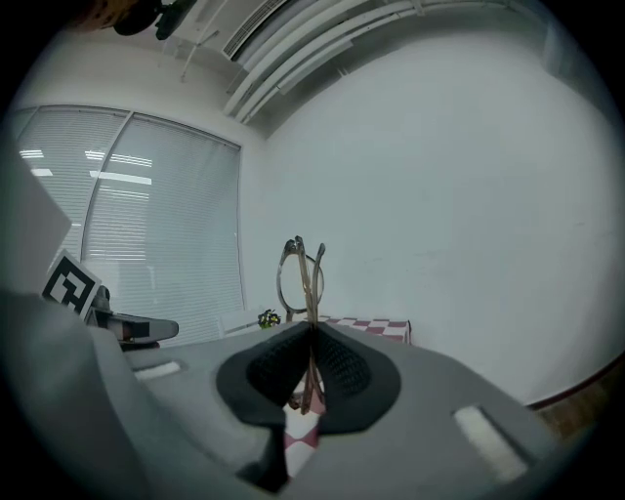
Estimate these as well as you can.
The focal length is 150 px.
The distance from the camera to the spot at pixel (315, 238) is 96.3 centimeters.
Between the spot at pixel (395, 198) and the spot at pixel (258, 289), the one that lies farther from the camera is the spot at pixel (258, 289).
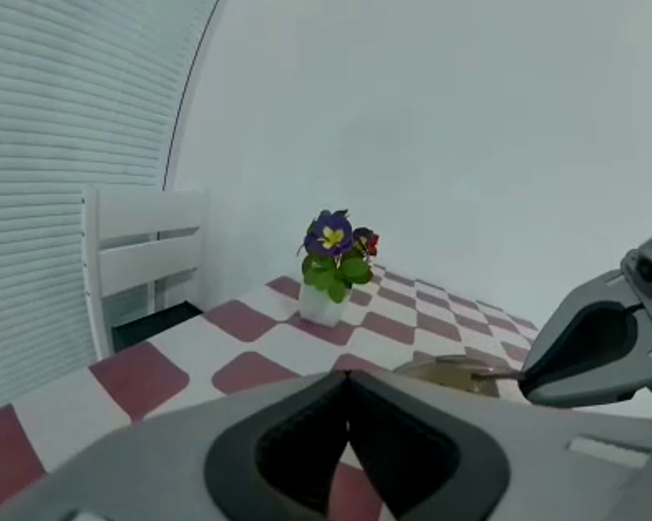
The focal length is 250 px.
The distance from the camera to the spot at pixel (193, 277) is 78.1 centimeters.
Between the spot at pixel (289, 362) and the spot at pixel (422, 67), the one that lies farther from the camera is the spot at pixel (422, 67).
